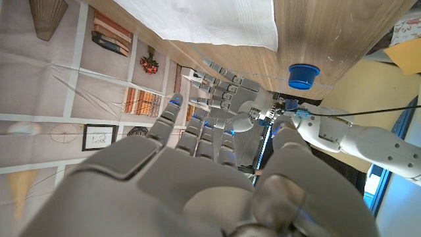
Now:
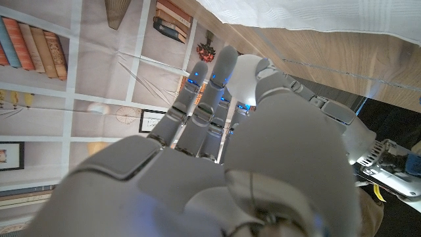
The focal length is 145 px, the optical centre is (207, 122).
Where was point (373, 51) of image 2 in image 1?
[262, 57]
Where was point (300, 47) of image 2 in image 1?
[223, 57]
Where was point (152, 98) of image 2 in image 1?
[96, 111]
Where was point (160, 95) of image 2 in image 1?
[106, 108]
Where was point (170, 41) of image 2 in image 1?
[111, 54]
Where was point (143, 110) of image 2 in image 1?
[85, 126]
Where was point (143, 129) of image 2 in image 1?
[87, 146]
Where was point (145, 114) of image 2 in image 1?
[89, 130]
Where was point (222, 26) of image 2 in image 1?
[163, 42]
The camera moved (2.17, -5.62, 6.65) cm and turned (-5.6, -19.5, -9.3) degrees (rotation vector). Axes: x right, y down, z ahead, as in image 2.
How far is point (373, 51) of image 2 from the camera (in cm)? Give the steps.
Same point in image 1: (262, 57)
Lens distortion: small, but non-square pixels can throw off triangulation
Depth by eye ≈ 26.0 cm
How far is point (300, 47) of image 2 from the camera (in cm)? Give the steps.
Same point in image 1: (223, 57)
Lens distortion: small, but non-square pixels can throw off triangulation
Depth by eye ≈ 37.8 cm
